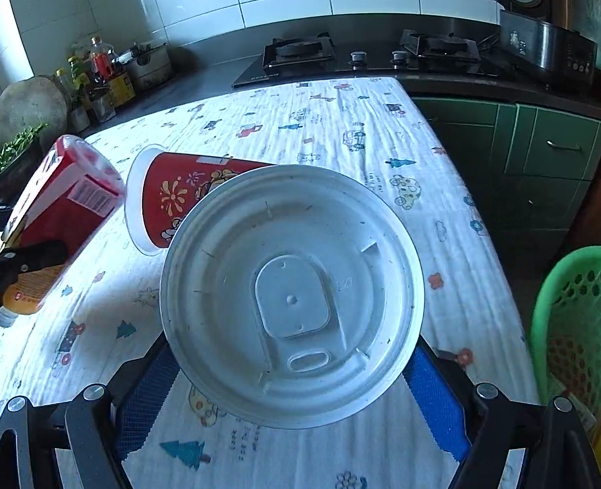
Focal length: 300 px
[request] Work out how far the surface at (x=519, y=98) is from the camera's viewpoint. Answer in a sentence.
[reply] From the viewpoint of this photo, the surface at (x=519, y=98) is 0.527 m away.
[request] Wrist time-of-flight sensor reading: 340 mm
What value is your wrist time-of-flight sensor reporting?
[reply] It reports 340 mm.
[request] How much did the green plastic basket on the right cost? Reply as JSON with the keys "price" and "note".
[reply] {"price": null, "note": "The photo doesn't show what the basket cost, so I can't tell."}
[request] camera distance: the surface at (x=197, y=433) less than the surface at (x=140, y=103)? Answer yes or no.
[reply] Yes.
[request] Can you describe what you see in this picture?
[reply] I see a kitchen with a round white plastic lid in front of my gripper, a red patterned paper cup lying on its side and a red container on a table with a printed white cloth, with a gas stove, bottles and green cabinets behind.
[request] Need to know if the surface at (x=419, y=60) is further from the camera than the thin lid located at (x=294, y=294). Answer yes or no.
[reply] Yes.
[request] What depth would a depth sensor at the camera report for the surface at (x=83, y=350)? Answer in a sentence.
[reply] As far as I can tell, the surface at (x=83, y=350) is 0.184 m from the camera.
